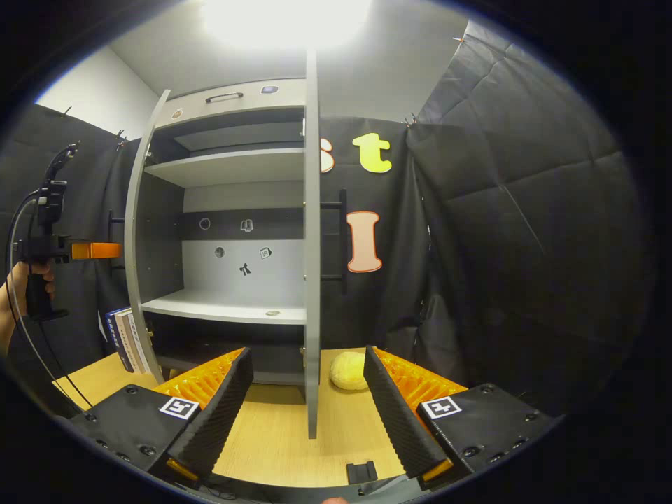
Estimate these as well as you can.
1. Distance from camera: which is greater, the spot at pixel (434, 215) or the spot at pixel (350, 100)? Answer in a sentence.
Seen from the camera, of the spot at pixel (434, 215) and the spot at pixel (350, 100) the further one is the spot at pixel (350, 100).
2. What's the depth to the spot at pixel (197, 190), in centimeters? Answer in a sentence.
The distance from the camera to the spot at pixel (197, 190) is 73.6 cm.
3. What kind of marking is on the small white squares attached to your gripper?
Black-and-white square tag patterns
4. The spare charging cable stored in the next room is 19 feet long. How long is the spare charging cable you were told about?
19 feet
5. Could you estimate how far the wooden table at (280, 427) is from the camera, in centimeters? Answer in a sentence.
The camera is separated from the wooden table at (280, 427) by 44.9 cm.
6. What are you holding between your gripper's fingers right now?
I'm not holding anything; my fingers are open and empty.
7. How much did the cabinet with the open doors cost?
I can't tell what the cabinet cost from this photo.
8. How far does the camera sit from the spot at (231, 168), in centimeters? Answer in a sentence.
From the viewpoint of this photo, the spot at (231, 168) is 55.5 cm away.
